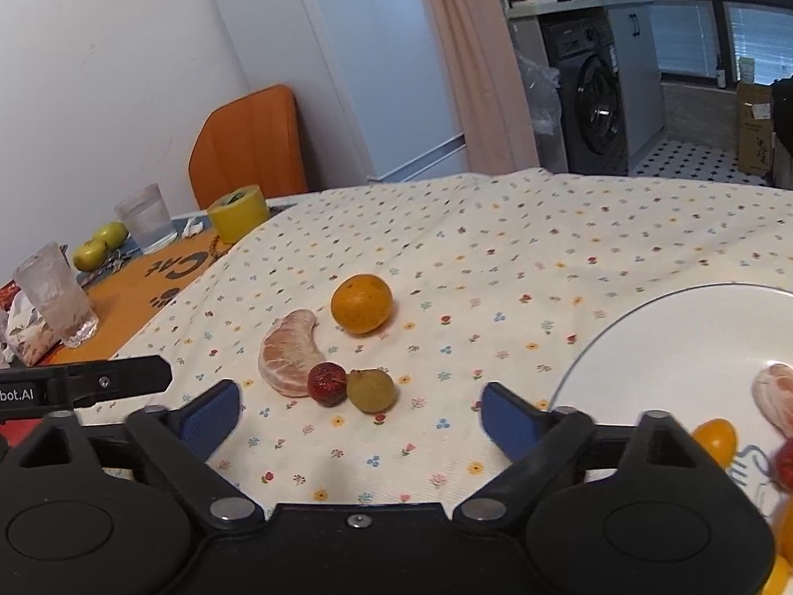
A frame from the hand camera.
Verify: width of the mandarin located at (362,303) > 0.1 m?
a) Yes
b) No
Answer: b
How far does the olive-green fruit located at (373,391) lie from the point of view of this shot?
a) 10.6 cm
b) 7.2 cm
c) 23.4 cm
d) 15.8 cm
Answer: c
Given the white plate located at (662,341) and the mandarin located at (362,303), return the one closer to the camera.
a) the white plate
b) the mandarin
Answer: a
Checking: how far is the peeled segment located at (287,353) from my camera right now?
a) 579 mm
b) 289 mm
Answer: b
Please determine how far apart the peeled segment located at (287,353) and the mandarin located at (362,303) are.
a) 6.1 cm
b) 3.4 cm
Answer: a
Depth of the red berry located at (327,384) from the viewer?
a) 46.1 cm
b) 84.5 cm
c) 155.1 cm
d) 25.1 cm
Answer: d
